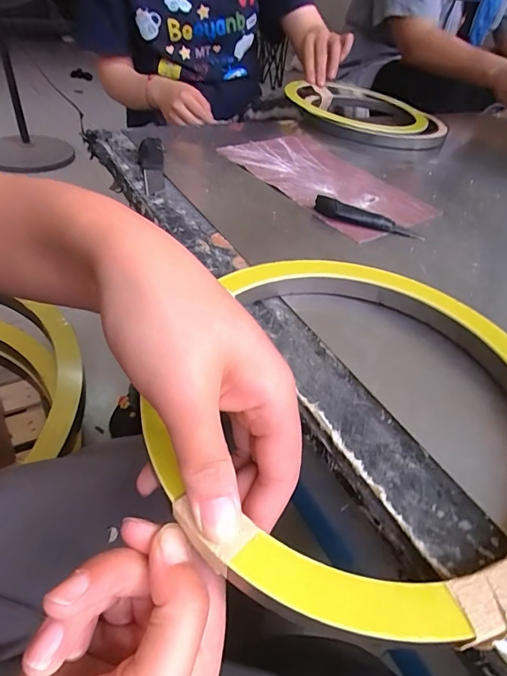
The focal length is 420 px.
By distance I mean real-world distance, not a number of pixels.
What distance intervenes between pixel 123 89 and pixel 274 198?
0.695m

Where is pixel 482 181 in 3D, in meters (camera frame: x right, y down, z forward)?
(0.282, -0.193, 0.515)

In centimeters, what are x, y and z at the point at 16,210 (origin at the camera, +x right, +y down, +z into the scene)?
(-10.5, -5.7, 18.5)

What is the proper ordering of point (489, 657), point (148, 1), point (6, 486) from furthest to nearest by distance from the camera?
point (148, 1) > point (6, 486) > point (489, 657)

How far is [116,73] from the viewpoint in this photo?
35.20 inches

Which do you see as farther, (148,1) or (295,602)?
(148,1)

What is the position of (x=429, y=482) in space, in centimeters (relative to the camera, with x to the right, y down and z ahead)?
(8.6, 7.1, 20.5)

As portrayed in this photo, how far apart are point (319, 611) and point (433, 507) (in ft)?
0.267

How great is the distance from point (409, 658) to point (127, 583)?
280mm

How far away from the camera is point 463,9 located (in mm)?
968

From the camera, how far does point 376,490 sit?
0.655 feet

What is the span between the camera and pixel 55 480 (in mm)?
394

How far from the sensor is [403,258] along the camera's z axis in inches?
14.38

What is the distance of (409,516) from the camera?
19.1 cm

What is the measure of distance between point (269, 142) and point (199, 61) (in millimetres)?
519

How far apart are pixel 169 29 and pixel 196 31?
54mm

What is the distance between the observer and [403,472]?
0.682ft

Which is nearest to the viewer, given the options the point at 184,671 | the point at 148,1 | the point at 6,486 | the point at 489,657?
the point at 184,671

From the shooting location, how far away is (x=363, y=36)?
1.025m

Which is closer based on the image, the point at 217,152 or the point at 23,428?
the point at 217,152

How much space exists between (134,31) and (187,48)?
105 millimetres

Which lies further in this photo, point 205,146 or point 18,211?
point 205,146

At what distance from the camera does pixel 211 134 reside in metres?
0.523
